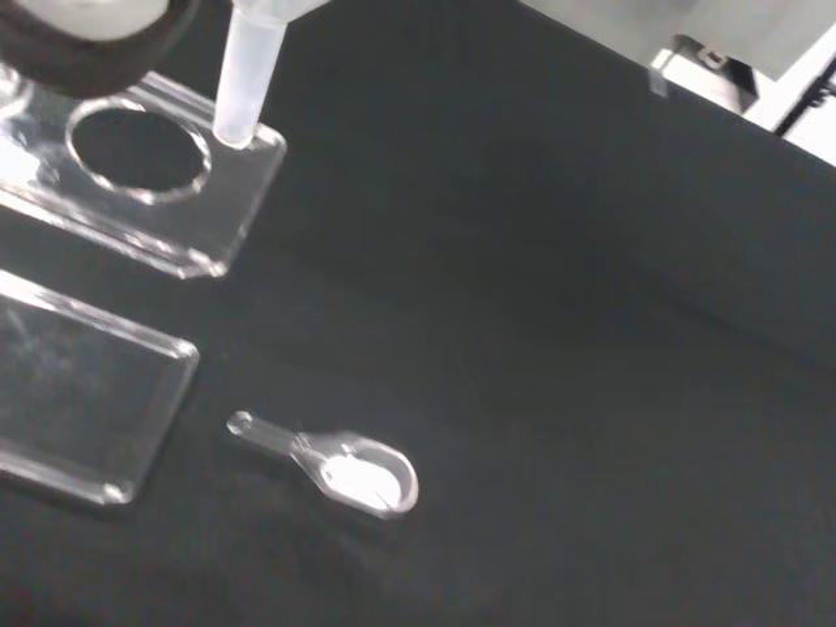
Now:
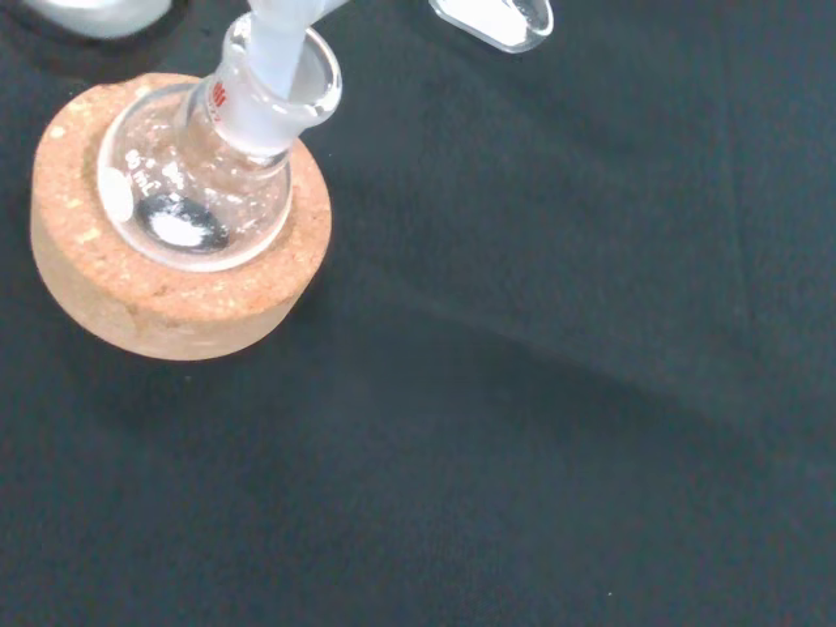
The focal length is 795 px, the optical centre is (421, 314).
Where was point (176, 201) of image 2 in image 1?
out of view
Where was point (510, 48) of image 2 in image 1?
[384, 515]
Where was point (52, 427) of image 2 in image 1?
out of view
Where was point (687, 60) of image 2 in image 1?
[548, 486]
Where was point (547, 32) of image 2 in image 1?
[410, 503]
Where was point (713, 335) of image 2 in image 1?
out of view
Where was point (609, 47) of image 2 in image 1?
[474, 489]
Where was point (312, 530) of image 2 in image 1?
out of view
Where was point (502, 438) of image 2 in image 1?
out of view
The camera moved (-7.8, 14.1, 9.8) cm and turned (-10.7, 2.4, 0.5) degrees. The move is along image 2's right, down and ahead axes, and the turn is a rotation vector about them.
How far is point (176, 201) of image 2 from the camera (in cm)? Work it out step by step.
In image 1: out of view, so can't triangulate
Depth ~ 20.0 cm
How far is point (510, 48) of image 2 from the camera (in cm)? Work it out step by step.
In image 1: (384, 515)
Lens distortion: small
Without the rotation = (384, 515) rotated by (10.7, -2.4, -0.5) degrees = (353, 363)
Shift in y = 363 - 48 = 315 px
Pixels from centre = 363 - 314 = 49 px
Depth = (focal length * move down - pixels from centre * move ahead) / shift = (795 * 14.1 - 49 * 9.8) / 315 = (11209.5 - 480.2) / 315 = 10729.3 / 315 = 34.1 cm
